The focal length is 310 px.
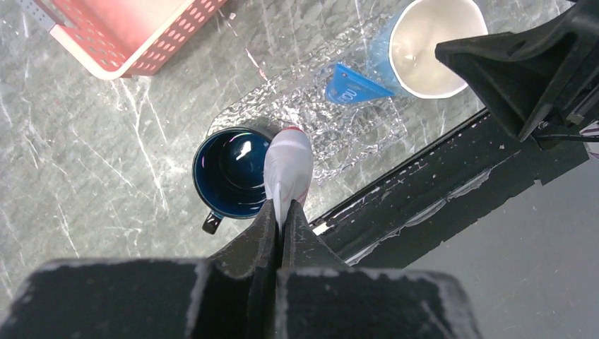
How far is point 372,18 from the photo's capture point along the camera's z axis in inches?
13.63

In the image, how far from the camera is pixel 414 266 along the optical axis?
0.412 m

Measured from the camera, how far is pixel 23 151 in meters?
0.364

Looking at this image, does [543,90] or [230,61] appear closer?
[543,90]

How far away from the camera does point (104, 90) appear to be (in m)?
0.352

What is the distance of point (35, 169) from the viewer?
1.210ft

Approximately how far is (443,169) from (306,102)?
0.193m

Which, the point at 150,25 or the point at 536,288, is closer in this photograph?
the point at 150,25

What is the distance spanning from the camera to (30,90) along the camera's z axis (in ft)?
1.146

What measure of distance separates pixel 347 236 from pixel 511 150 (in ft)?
0.765

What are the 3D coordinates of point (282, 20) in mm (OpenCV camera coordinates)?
(-18, -170, 343)

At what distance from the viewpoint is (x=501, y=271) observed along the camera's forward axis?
1.378 feet

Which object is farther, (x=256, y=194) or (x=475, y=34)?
(x=256, y=194)

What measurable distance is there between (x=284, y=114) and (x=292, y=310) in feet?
1.129

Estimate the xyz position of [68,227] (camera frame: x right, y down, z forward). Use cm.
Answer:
(-29.5, 7.2, 38.6)

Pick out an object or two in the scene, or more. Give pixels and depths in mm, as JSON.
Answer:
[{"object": "dark blue mug", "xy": [232, 169], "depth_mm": 365}]

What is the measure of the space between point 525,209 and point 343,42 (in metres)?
0.323

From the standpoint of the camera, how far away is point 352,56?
0.354 metres
